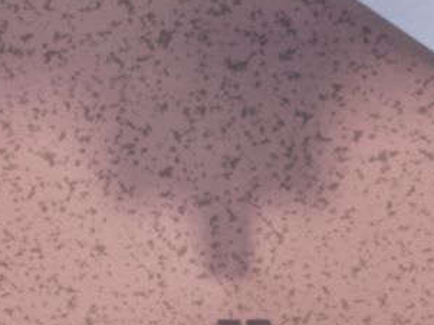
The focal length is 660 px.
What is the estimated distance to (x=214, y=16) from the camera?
149mm

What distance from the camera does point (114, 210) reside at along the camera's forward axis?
162mm

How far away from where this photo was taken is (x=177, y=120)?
156 mm

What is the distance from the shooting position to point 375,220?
0.166m

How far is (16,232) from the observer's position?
0.533ft

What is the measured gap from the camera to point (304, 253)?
0.168m

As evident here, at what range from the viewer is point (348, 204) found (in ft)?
0.540
